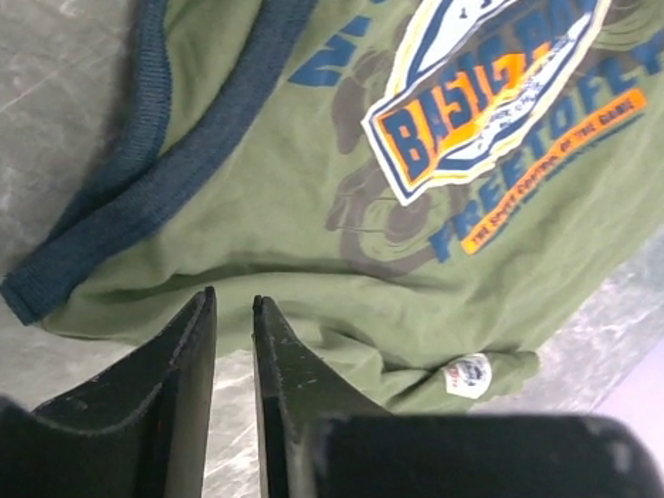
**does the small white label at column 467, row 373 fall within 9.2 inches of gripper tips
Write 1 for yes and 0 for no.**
0

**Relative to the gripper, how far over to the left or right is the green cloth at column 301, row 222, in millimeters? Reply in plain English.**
The side offset from the fingertips to the green cloth at column 301, row 222 works out to 25 millimeters right.

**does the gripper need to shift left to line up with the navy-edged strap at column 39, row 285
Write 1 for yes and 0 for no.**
1

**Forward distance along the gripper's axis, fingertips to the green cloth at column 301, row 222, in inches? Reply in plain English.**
The approach-axis offset between the TCP and the green cloth at column 301, row 222 is 3.3 inches.

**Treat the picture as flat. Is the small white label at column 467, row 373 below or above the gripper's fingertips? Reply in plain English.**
The small white label at column 467, row 373 appears below the gripper's fingertips in the picture.

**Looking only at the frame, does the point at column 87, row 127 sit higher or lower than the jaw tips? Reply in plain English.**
The point at column 87, row 127 is higher in the frame.

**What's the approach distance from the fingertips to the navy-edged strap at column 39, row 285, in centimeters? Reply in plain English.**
Along the gripper's pointing direction, the navy-edged strap at column 39, row 285 lies ahead of the fingertips by 2.2 centimeters.

